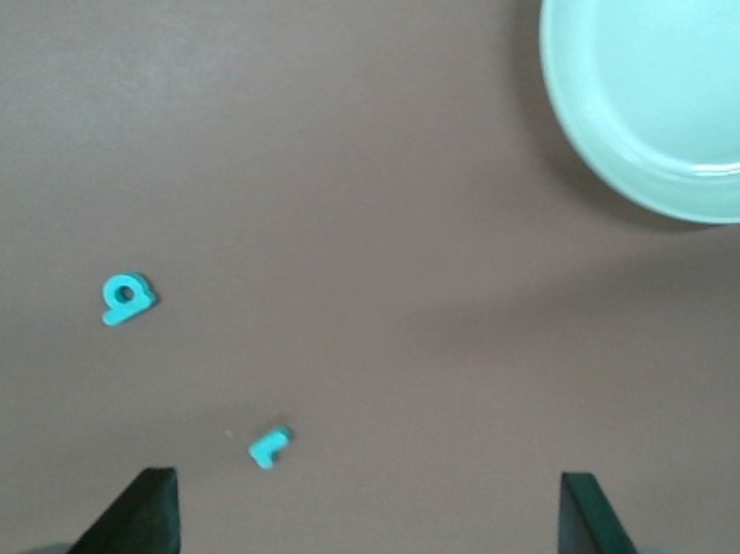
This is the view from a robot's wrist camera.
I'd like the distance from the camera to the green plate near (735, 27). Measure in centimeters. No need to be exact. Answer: approx. 32 centimeters
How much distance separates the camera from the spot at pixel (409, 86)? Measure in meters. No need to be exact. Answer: approx. 0.35 meters
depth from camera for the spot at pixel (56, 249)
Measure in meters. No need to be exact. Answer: approx. 0.39 meters
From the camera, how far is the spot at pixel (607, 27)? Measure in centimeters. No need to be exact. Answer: approx. 32 centimeters
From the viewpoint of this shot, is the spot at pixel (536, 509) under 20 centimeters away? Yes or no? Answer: no
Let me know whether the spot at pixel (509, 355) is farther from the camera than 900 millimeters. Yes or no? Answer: no
